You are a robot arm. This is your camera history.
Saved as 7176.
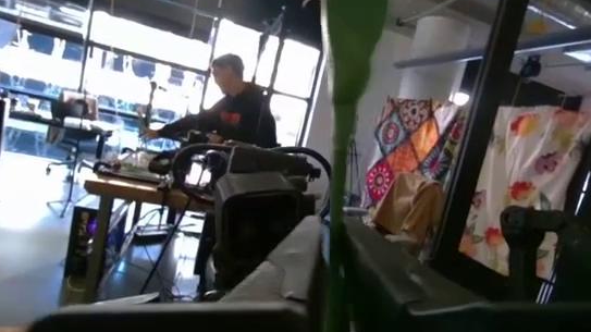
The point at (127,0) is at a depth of 3.8m.
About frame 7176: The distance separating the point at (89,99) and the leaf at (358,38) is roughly 4.1m.
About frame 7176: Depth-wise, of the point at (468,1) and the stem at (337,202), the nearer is the stem at (337,202).
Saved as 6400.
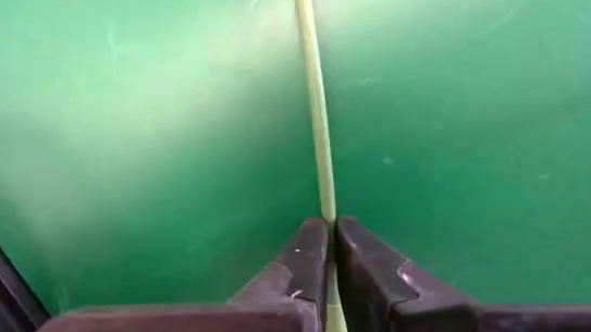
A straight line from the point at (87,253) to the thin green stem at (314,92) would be 0.1m long.
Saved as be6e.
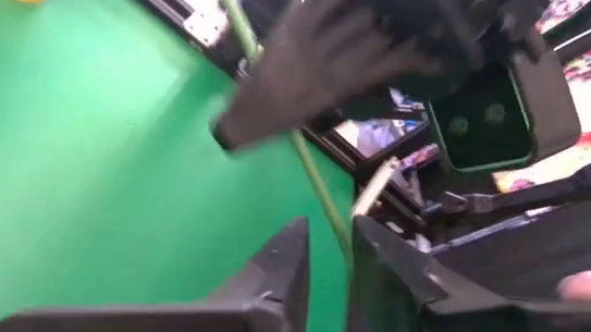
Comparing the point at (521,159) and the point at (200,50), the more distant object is the point at (200,50).
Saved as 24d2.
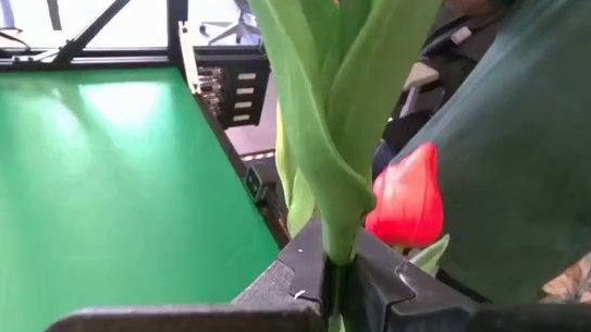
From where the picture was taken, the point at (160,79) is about 0.8m away.
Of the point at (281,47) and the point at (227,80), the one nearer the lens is the point at (281,47).
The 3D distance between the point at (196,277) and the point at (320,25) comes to 0.4m.
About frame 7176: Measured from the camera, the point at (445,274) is 0.6m away.
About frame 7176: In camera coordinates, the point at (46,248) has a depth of 2.5m.
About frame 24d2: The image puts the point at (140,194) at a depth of 0.5m.
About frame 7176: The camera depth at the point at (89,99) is 3.6m.
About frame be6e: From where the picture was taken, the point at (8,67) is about 0.4m away.
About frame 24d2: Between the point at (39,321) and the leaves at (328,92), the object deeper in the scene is the point at (39,321).
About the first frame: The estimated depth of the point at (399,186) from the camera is 2.9m.
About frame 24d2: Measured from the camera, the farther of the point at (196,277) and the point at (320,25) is the point at (196,277).
